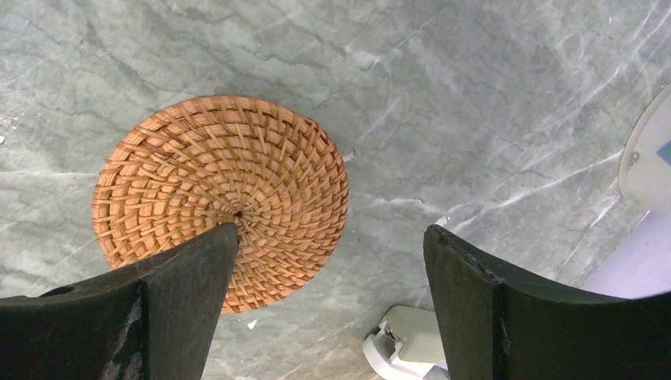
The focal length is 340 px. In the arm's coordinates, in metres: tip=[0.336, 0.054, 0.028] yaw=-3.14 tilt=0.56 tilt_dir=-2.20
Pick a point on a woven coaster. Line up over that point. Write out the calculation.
Woven coaster: at (225, 160)
Where the gripper would land: (317, 214)
Offset right in the image ≈ -0.038 m
Offset up in the image ≈ 0.031 m
Image right, in the arm's axes = (cos(yaw), sin(yaw)) = (cos(-3.14), sin(-3.14)) = (-1.000, -0.002)
Image up, in the arm's axes = (-sin(yaw), cos(yaw)) = (0.002, -1.000)
Move = offset right × image right + offset up × image up = -0.038 × (-1.000, -0.002) + 0.031 × (0.002, -1.000) = (0.038, -0.031) m
Goal = tip + move = (0.336, 0.054) + (0.038, -0.031) = (0.374, 0.023) m
Length of the move = √(0.038² + (-0.031)²) = 0.049 m
Lined up already (within 0.02 m)? 0.049 ≥ 0.02, so no
